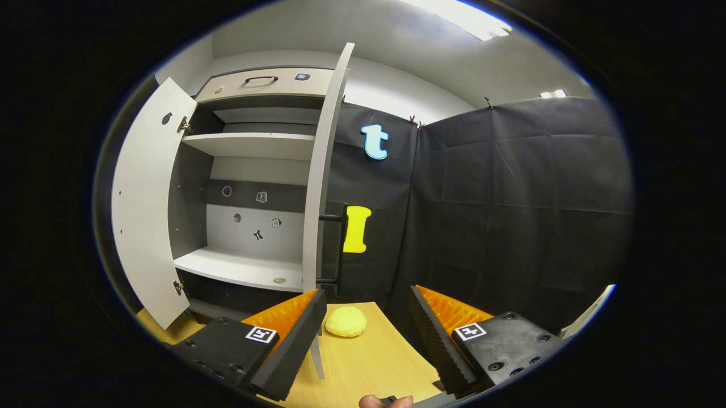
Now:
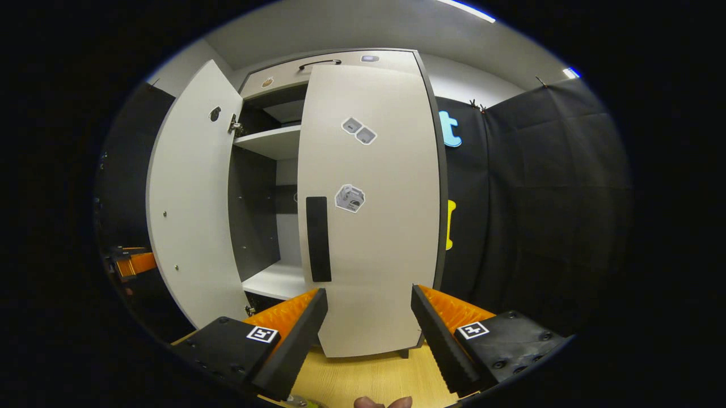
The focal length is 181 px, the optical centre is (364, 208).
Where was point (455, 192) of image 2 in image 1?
[370, 201]
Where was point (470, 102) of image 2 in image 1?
[409, 118]
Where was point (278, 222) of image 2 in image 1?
[208, 211]
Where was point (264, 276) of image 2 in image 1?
[194, 258]
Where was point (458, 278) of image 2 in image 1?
[372, 281]
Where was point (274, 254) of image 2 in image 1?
[201, 239]
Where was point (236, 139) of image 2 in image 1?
[184, 137]
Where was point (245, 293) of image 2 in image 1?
[176, 270]
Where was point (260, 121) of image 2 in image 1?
[207, 121]
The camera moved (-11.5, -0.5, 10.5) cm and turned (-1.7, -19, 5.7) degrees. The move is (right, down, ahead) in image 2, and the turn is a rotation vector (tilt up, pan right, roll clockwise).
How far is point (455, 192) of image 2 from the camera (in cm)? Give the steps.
Match in image 1: (370, 201)
Lens distortion: too large to triangulate
Depth ≈ 94.7 cm
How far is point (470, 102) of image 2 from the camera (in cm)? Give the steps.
Match in image 1: (409, 118)
Lens distortion: too large to triangulate
Depth ≈ 97.2 cm
